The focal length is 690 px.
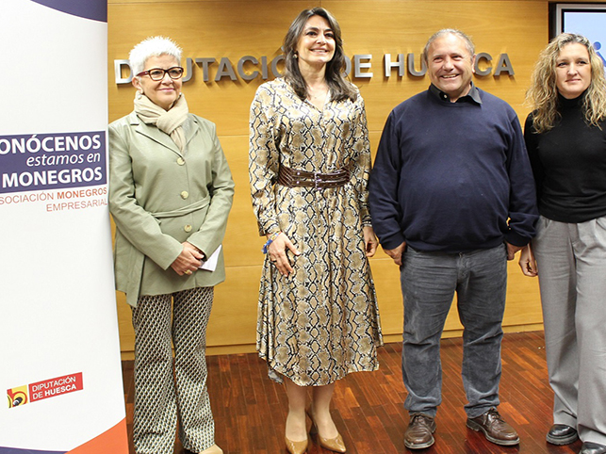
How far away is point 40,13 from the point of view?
215 cm

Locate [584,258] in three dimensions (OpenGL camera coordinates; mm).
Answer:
(1165, -130, -2855)

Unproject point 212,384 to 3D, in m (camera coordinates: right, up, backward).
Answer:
(-0.53, -0.92, -4.02)

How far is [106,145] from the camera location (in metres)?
2.39

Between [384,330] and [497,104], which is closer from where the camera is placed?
[497,104]

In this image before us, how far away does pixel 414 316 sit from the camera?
3053 millimetres

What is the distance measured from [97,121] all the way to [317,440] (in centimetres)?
177

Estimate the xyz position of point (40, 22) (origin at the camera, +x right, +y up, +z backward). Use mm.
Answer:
(-821, 640, -2153)

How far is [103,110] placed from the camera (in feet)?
7.78

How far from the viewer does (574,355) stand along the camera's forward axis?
3.06 meters

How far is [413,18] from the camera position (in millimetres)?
4455

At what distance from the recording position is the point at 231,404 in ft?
12.2

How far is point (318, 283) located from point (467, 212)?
69 cm

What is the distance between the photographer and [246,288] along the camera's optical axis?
14.9ft

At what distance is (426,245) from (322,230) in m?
0.45

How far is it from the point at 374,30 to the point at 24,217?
2.87 meters

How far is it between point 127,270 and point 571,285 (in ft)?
6.15

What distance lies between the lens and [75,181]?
2.32 metres

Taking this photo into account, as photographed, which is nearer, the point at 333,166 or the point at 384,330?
the point at 333,166

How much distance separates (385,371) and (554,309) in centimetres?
135

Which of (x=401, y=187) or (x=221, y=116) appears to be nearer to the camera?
(x=401, y=187)
